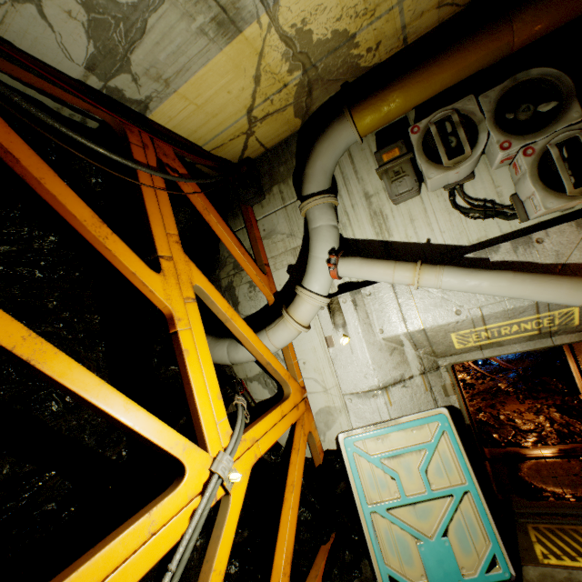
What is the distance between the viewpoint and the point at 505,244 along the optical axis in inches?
150

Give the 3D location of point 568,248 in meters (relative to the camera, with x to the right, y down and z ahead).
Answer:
(3.37, -0.51, 3.54)

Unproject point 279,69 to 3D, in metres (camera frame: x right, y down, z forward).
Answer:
(-0.15, -3.00, 3.94)

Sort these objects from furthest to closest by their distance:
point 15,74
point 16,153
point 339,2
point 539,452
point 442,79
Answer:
point 539,452
point 442,79
point 339,2
point 15,74
point 16,153

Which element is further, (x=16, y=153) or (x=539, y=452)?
(x=539, y=452)

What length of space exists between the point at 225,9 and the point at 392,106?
2.37 metres

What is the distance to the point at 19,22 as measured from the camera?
104 inches

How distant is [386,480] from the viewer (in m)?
4.04

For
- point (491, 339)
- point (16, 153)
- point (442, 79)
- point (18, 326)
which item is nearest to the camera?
point (18, 326)

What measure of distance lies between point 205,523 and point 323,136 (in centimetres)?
623

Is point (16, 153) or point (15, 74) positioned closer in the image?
point (16, 153)

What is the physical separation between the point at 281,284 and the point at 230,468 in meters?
3.24

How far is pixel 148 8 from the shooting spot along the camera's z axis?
111 inches

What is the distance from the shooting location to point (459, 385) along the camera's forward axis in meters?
5.96

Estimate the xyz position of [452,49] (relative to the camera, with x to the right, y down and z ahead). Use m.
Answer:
(2.03, -3.04, 3.66)

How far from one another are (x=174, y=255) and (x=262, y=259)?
7.06 ft

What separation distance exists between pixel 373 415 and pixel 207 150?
17.2ft

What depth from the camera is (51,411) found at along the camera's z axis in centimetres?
349

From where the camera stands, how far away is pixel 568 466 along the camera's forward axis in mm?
5031

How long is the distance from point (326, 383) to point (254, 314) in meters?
1.97

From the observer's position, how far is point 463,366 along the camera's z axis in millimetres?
11438

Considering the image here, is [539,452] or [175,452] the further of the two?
[539,452]

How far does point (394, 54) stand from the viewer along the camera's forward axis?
4.26 m
